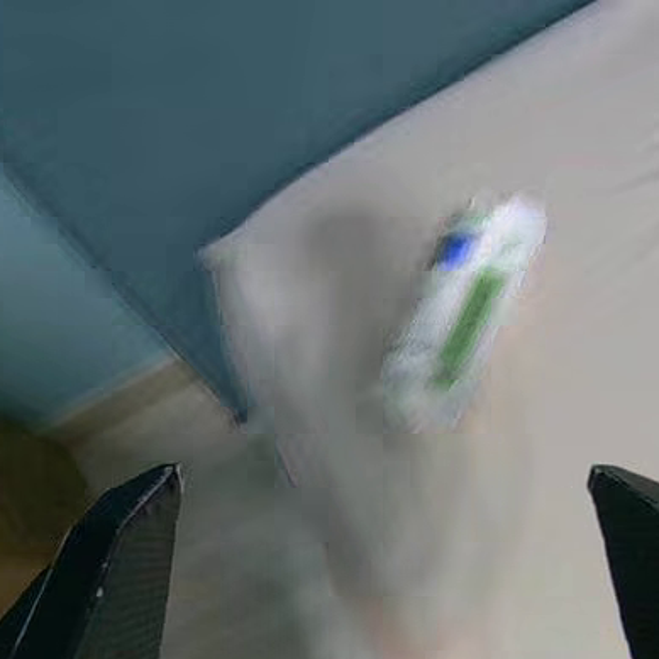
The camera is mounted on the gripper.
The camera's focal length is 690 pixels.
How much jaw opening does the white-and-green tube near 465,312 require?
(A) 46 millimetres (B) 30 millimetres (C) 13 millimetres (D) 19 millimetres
(A)
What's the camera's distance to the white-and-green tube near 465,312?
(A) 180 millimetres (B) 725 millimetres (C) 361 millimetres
(C)
